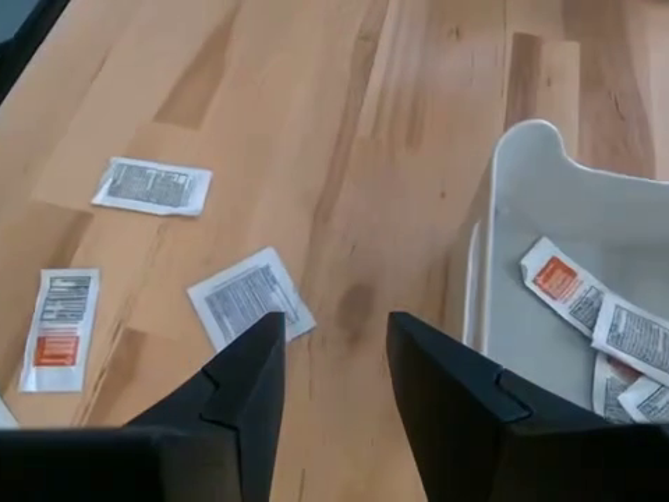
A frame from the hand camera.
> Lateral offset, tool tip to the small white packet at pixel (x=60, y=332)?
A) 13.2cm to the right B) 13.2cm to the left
B
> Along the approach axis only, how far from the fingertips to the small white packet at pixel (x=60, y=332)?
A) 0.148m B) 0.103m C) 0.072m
B
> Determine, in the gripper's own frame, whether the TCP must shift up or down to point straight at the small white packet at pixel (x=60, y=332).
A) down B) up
A
